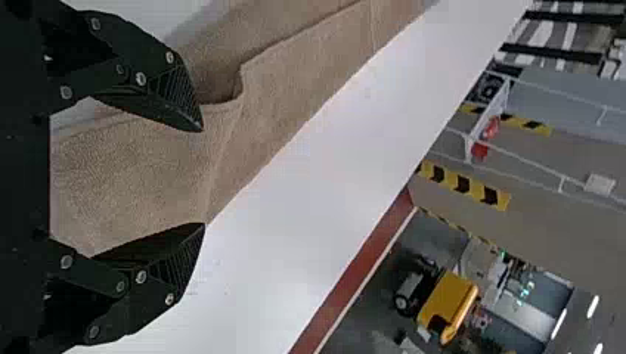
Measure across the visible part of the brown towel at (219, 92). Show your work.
True span: about 13.7 cm
Opposite edges: (188, 46), (267, 161)
Span in the image = sqrt((267 - 188)^2 + (161 - 46)^2) = 140 px
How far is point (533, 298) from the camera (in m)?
11.86
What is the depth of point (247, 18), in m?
0.30
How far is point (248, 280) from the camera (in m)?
0.44
